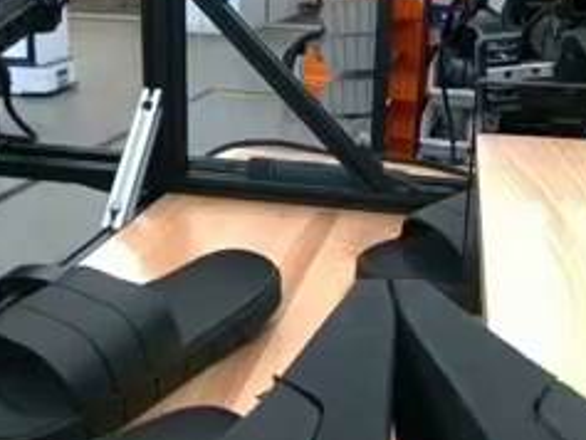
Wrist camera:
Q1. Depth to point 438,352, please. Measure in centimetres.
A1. I'd estimate 8.0 cm.

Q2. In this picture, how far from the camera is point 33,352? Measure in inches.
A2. Looks like 16.2 in.

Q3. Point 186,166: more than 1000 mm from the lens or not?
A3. no

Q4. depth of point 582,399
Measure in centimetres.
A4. Its depth is about 6.8 cm.

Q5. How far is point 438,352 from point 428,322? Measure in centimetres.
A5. Around 0.9 cm.

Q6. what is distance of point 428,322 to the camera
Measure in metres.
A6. I'd estimate 0.088 m.

